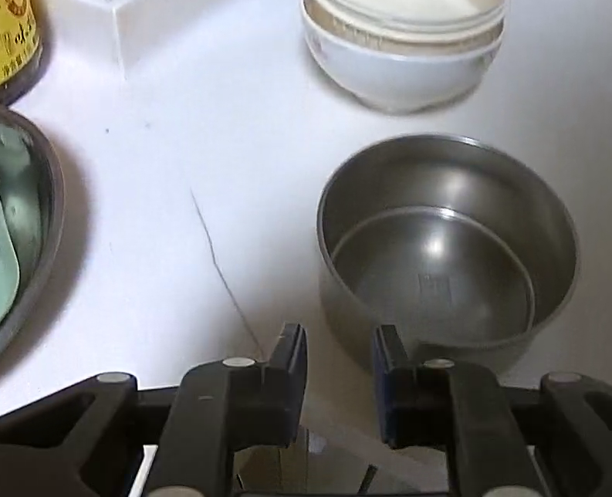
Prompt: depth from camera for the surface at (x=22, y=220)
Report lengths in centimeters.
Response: 27.3 cm

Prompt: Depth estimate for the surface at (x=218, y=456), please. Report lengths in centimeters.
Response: 7.3 cm

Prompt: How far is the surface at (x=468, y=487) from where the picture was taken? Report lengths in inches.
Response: 2.5 in

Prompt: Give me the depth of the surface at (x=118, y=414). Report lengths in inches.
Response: 3.4 in

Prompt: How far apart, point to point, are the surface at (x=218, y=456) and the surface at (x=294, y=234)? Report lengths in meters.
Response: 0.224 m

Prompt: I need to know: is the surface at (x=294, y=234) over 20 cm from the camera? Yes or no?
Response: yes

